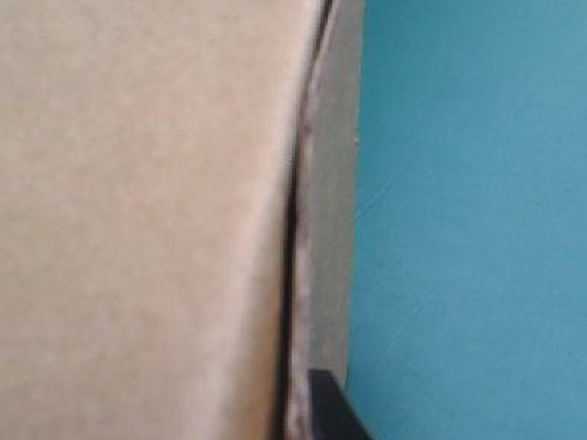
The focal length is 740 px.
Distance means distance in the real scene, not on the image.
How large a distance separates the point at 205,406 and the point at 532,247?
0.209 meters

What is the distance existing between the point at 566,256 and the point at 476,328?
0.041 metres

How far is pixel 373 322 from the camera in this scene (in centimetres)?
26.3

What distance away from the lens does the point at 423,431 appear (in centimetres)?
24.7

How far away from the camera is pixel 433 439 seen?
245 mm

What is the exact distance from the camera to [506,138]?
284 millimetres

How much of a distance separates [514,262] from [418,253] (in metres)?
0.033

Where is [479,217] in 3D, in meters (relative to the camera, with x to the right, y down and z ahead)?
(0.068, -0.001, 0.273)

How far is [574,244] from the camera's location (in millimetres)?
265

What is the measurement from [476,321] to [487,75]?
0.100 m

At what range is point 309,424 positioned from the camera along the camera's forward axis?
95 millimetres

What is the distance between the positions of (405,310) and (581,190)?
7.7cm

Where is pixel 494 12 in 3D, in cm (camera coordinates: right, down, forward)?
(8.1, -8.4, 30.6)

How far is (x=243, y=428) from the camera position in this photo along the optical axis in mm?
83

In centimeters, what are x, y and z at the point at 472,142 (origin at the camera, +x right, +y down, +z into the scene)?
(6.8, -2.9, 28.5)

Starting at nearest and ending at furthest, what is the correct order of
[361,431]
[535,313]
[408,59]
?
1. [361,431]
2. [535,313]
3. [408,59]

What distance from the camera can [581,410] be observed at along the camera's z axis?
243 millimetres

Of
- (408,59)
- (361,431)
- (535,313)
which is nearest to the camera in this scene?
(361,431)

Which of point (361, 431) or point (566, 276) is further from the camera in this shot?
point (566, 276)

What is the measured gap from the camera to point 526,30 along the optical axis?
301mm

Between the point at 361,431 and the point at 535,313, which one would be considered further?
the point at 535,313

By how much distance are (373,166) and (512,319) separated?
0.076 metres
